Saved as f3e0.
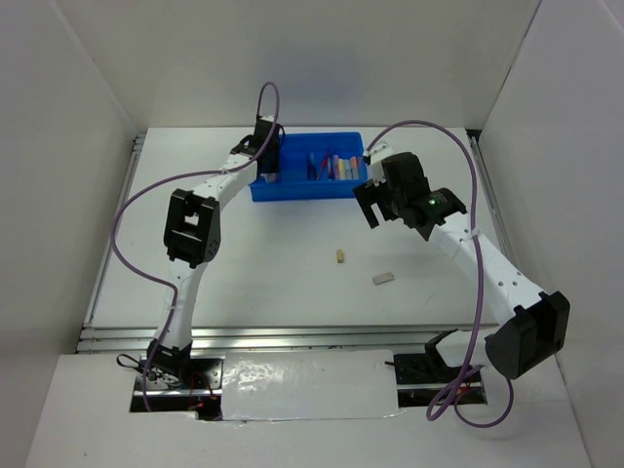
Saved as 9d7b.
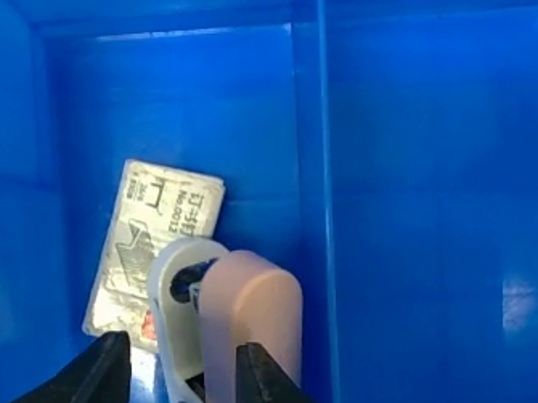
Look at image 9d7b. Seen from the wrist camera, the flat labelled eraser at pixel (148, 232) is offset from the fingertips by 11mm left.
